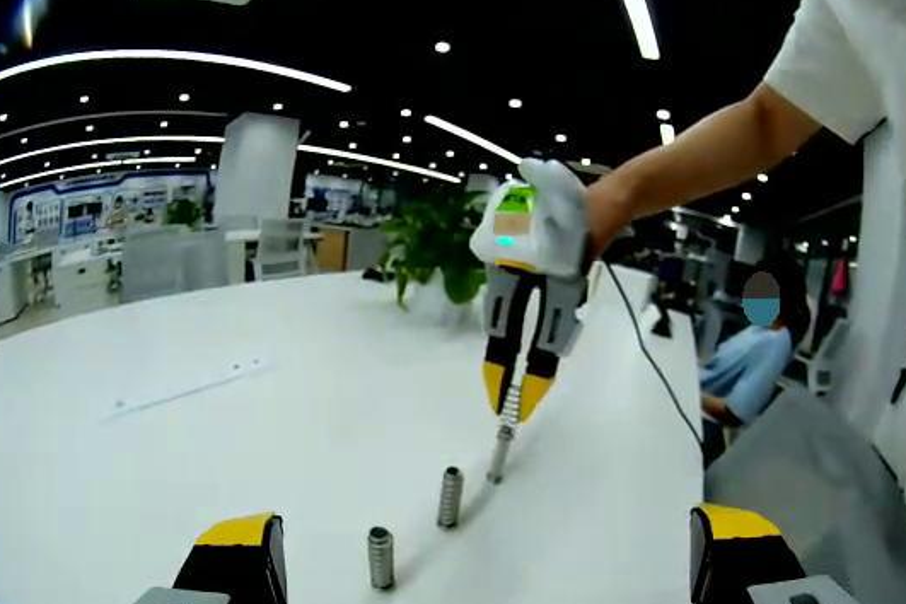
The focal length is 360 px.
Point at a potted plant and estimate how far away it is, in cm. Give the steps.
Pixel: (427, 253)
Opposite edges: (432, 195), (432, 313)
Span in pixels = 313 − 195 = 118 px
Physical span ≈ 26.4 cm
Depth = focal length × physical span ÷ span in pixels = 360 × 26.4 ÷ 118 = 80.5 cm
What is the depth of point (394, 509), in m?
0.280
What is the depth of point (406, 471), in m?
0.330
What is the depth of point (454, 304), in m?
0.795
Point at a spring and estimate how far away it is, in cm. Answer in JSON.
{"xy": [383, 557], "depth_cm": 18.8}
